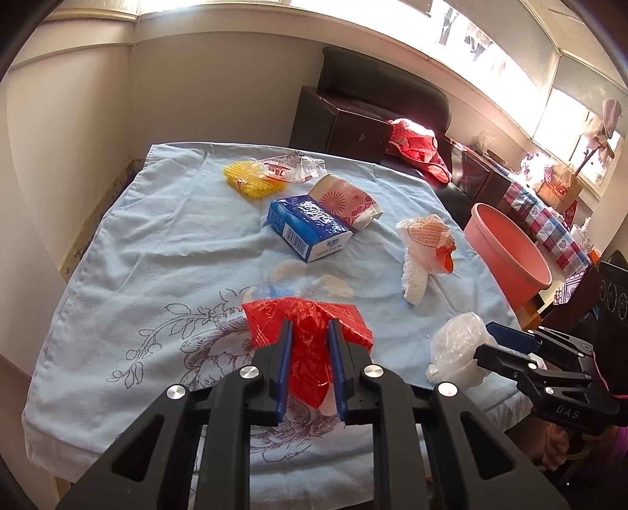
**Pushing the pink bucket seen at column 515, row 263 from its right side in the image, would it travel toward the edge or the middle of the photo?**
The middle.

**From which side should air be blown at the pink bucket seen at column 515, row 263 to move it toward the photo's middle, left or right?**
Right.

